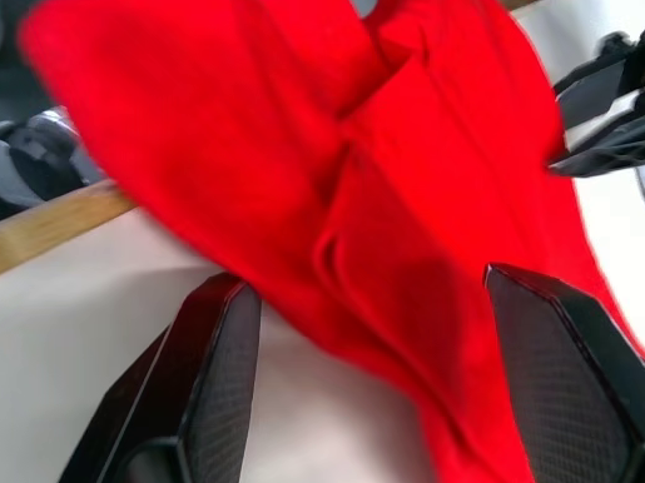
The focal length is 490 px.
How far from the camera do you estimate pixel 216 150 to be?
0.326 ft

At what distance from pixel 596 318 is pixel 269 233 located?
2.44 inches

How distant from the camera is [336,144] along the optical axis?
11.7cm

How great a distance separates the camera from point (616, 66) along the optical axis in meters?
0.198

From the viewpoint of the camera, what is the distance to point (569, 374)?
66 mm

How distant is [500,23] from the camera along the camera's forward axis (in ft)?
0.583

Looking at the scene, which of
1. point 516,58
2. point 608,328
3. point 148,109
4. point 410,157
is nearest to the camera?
point 608,328

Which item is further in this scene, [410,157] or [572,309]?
[410,157]

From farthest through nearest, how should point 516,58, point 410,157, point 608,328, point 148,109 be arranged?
point 516,58 > point 410,157 > point 148,109 > point 608,328

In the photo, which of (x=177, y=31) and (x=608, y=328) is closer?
(x=608, y=328)

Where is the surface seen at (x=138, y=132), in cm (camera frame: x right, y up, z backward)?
(-3.4, 2.0, -9.2)

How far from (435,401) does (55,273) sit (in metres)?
0.086

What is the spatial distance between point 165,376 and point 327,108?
78mm

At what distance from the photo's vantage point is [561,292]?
74 millimetres

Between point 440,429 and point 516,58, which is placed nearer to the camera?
point 440,429

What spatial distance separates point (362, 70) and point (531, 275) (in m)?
0.076

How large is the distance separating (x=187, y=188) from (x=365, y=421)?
0.213 feet

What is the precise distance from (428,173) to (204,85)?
0.212ft

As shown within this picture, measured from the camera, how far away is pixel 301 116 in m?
0.113

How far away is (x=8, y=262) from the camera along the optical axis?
0.088 metres

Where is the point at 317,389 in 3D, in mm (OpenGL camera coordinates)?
(-1, -32, -106)

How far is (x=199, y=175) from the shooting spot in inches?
3.86

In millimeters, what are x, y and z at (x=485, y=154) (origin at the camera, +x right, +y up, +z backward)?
(55, 29, -162)
